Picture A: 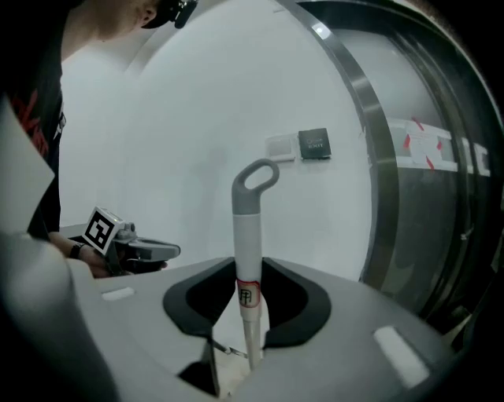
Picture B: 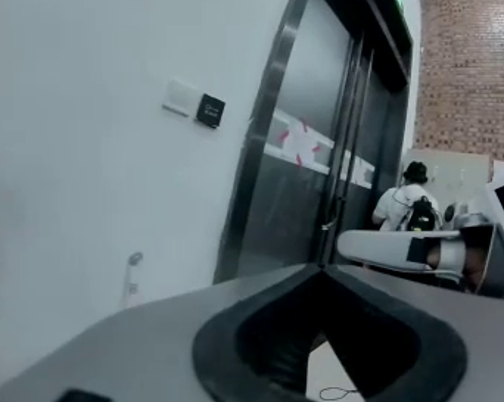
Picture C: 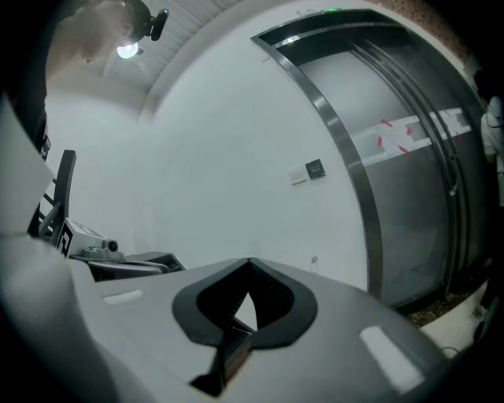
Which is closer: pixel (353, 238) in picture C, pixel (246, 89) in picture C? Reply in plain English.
Pixel (353, 238) in picture C is closest.
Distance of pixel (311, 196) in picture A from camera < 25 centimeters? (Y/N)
N
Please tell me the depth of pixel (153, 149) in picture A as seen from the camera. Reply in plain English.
Its depth is about 65.0 centimeters.
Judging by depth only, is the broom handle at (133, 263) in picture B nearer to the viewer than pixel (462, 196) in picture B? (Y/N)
Y
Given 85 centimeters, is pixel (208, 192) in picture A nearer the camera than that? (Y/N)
Y
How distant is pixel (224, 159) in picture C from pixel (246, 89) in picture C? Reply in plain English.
roughly 61.6 centimeters
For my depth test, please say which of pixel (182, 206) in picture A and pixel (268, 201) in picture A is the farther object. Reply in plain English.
I'd go with pixel (182, 206) in picture A.
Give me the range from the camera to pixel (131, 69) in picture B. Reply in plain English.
I'd say 51.0 centimeters.
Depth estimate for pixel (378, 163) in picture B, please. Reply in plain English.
Its depth is about 197.9 centimeters.
